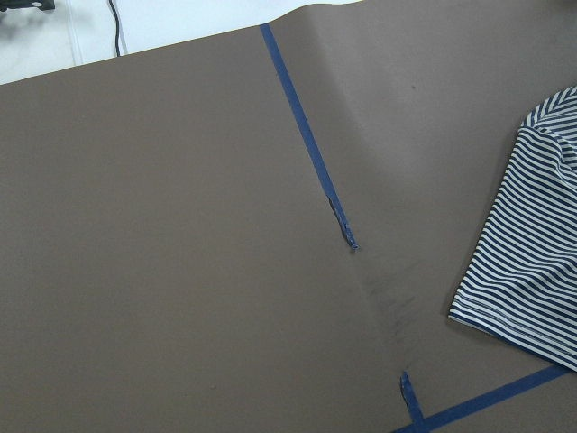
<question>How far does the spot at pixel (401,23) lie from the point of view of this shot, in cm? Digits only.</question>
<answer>44.5</answer>
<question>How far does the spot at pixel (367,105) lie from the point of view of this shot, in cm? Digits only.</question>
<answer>41.2</answer>
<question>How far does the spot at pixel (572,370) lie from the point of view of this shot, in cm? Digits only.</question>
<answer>34.7</answer>
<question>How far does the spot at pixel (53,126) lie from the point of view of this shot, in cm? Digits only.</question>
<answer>38.6</answer>
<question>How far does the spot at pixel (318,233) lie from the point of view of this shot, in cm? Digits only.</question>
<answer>36.9</answer>
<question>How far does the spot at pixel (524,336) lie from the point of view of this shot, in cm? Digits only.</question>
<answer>35.3</answer>
